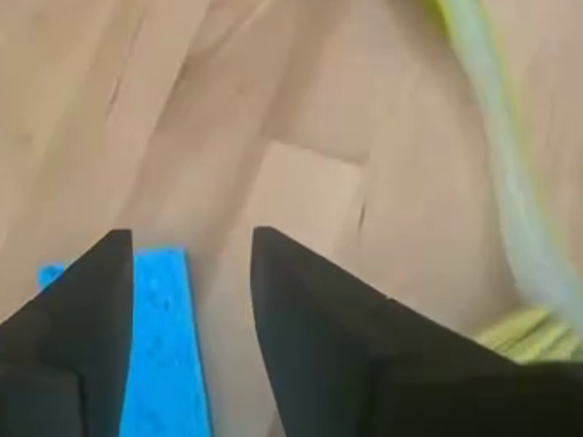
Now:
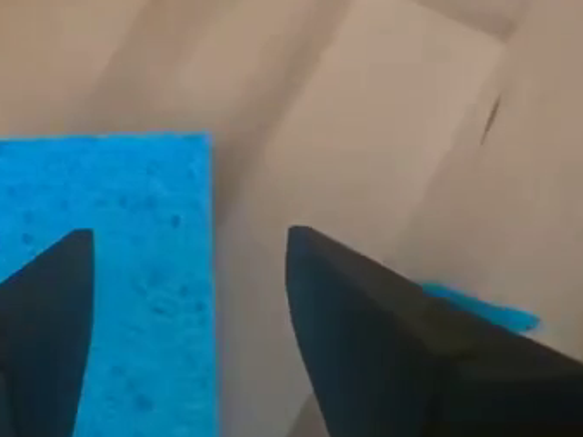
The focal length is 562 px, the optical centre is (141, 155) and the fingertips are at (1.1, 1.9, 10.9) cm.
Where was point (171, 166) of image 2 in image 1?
[161, 270]
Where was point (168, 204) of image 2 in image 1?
[161, 294]
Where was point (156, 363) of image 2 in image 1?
[164, 399]
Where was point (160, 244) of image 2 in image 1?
[159, 320]
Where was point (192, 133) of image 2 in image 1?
[172, 248]
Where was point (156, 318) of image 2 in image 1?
[162, 369]
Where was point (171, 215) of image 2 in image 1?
[163, 300]
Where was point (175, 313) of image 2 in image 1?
[173, 365]
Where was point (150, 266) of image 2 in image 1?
[154, 335]
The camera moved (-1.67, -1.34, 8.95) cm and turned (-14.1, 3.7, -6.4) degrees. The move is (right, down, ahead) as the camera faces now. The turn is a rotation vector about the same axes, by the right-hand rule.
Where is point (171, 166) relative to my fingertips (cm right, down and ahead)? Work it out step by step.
Match in image 1: (161, 270)
Lens distortion: small
With the camera's turn undone = (161, 270) rotated by (14.1, -3.7, 6.4) degrees = (120, 130)
Parallax in x = 120 − 171 = -51 px
Pixels from centre = 120 − 141 = -21 px
Depth = (focal length × move right − pixels from centre × move ahead) ÷ parallax = (562 × (-1.67) − (-21) × 8.95) ÷ (-51) = (-938.54 − (-187.95)) ÷ (-51) = -750.59 ÷ (-51) = 14.7 cm
Right of the camera = (x − centre x) × depth ÷ focal length = (171 − 141) × 14.7 ÷ 562 = 0.8 cm
Down from the camera = (y − centre y) × depth ÷ focal length = (166 − 155) × 14.7 ÷ 562 = 0.3 cm
From the fingertips = (right, down, depth) − fingertips = (0.8, 0.3, 14.7) − (1.1, 1.9, 10.9) = (-0.3, -1.6, 3.8) cm
Would closing now pinch that exact spot? no
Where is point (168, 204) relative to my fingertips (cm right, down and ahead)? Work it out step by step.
Match in image 1: (161, 294)
Lens distortion: small
With the camera's turn undone = (161, 294) rotated by (14.1, -3.7, 6.4) degrees = (117, 153)
Parallax in x = 117 − 168 = -51 px
Pixels from centre = 117 − 141 = -24 px
Depth = (focal length × move right − pixels from centre × move ahead) ÷ parallax = (562 × (-1.67) − (-24) × 8.95) ÷ (-51) = (-938.54 − (-214.8)) ÷ (-51) = -723.74 ÷ (-51) = 14.2 cm
Right of the camera = (x − centre x) × depth ÷ focal length = (168 − 141) × 14.2 ÷ 562 = 0.7 cm
Down from the camera = (y − centre y) × depth ÷ focal length = (204 − 155) × 14.2 ÷ 562 = 1.2 cm
From the fingertips = (right, down, depth) − fingertips = (0.7, 1.2, 14.2) − (1.1, 1.9, 10.9) = (-0.4, -0.7, 3.3) cm
Would closing now pinch that exact spot? no
